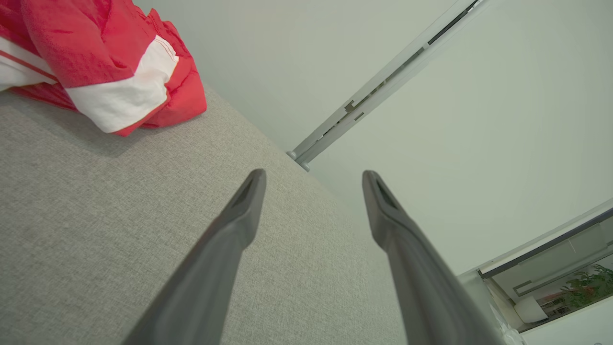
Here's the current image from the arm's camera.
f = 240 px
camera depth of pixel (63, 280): 13.6 cm.
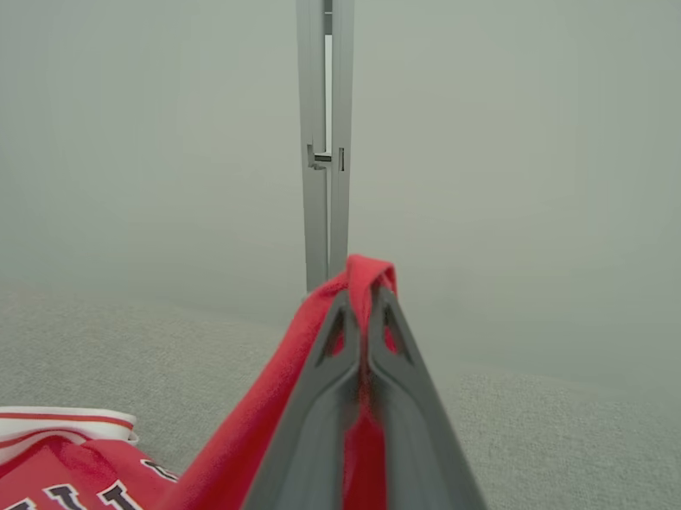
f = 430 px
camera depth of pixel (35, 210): 86.5 cm.
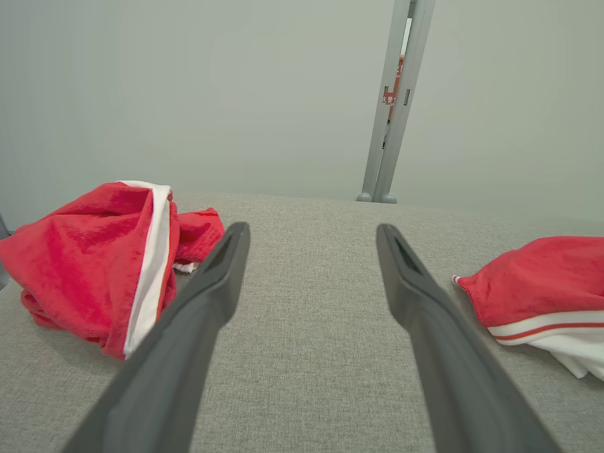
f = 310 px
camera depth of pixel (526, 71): 63.9 cm.
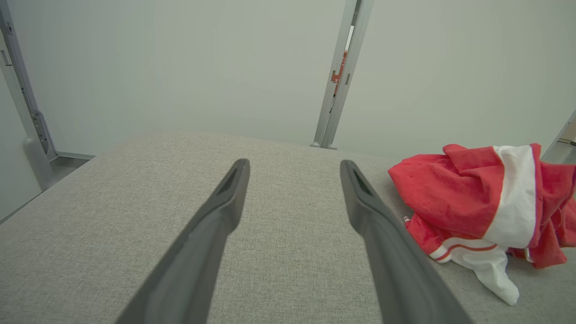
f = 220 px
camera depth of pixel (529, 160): 21.5 cm.
